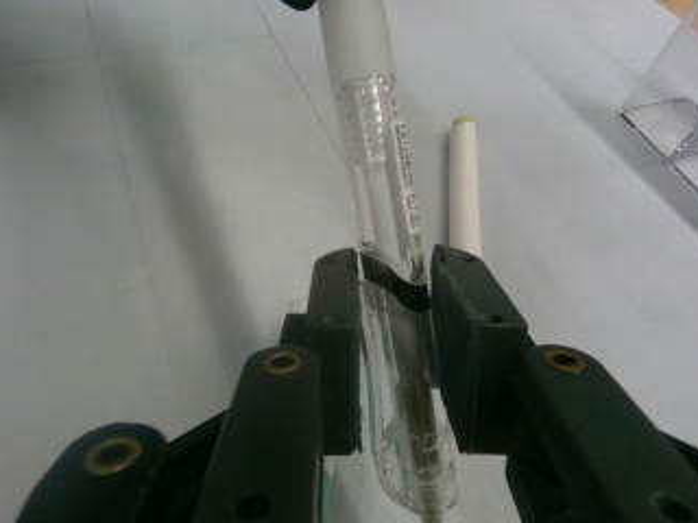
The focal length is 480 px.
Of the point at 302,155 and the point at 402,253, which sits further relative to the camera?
the point at 302,155

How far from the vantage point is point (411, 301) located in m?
0.096

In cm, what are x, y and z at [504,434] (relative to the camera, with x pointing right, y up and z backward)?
(2.5, -2.8, -7.7)

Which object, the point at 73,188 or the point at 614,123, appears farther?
the point at 614,123

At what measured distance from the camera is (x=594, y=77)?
284 mm

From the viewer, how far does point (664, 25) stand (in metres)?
0.334

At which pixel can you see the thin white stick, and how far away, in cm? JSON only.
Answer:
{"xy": [463, 186], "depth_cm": 20.3}

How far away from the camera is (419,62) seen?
270mm

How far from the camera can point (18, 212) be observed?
0.591 ft

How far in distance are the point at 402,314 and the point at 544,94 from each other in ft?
0.741

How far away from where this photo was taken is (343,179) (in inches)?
8.31

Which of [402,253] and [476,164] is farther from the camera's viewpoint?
[476,164]

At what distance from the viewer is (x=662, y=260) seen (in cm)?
20.8

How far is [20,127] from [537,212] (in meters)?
0.231

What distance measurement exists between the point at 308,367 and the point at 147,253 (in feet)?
0.427

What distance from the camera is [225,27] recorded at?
0.870ft

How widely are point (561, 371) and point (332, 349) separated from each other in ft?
0.112

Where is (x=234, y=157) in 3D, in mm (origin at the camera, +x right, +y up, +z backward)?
(-50, 46, -210)
